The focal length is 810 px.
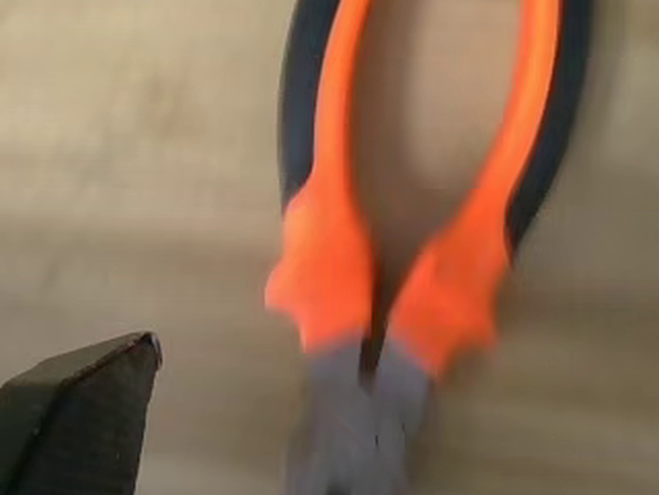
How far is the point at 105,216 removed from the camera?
0.555 feet

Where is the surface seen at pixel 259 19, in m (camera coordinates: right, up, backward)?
(-0.014, 0.047, -0.169)

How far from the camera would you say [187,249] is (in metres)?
0.168

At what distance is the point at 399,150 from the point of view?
0.541 ft

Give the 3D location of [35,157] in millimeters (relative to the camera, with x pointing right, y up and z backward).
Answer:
(-61, 19, -171)

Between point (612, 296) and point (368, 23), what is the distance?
74 mm

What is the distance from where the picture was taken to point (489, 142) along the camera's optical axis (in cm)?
16.3

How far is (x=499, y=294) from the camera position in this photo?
16.2cm

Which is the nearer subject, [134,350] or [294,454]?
[134,350]

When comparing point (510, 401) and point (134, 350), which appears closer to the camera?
point (134, 350)

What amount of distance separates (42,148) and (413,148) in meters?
0.077

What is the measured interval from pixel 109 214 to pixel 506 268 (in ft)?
0.267

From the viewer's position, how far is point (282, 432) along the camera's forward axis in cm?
16.3

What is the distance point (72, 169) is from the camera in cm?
17.0

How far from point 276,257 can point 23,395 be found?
0.299 ft

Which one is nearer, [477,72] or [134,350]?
[134,350]

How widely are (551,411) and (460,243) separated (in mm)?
42

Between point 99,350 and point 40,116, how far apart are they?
91 millimetres

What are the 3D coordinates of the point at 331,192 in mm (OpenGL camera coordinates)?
(1, 10, -151)

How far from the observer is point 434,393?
0.163 metres

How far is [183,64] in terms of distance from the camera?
170 millimetres
